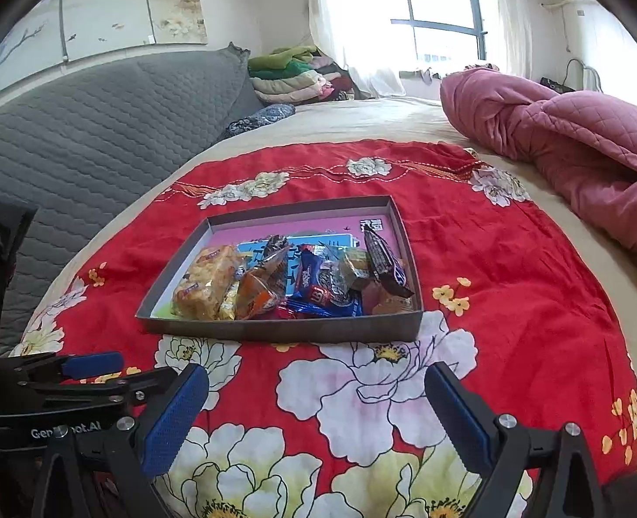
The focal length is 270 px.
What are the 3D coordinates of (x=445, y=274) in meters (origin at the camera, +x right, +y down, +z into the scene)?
(0.142, 0.015, 0.278)

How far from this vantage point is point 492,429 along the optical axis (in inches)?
2.22

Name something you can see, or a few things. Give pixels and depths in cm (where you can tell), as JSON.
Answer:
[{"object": "shallow grey box", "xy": [277, 329], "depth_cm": 22.6}, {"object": "yellow rice cracker pack", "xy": [208, 281], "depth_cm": 24.6}, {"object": "grey quilted cover", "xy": [81, 131]}, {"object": "blue cookie pack", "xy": [317, 288], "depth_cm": 23.0}, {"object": "orange packet", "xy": [257, 288], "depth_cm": 24.1}, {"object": "dark bar", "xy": [384, 261], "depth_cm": 22.4}]

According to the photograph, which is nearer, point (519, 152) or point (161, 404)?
point (161, 404)

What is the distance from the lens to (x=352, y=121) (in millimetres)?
989

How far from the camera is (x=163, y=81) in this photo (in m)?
0.85

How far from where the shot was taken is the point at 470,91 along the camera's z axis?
0.56m

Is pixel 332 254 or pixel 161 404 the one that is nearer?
pixel 161 404

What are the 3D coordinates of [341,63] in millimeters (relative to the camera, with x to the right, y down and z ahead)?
(215, -1912, 2085)

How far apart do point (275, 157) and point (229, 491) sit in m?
0.70

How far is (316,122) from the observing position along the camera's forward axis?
1060 millimetres

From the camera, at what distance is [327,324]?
8.53 inches

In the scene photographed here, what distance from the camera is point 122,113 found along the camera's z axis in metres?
0.66

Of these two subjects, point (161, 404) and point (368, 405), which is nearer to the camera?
point (161, 404)

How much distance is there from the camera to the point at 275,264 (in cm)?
26.5

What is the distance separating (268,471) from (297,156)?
660 mm

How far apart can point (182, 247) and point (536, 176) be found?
2.632ft

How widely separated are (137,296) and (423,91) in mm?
2995
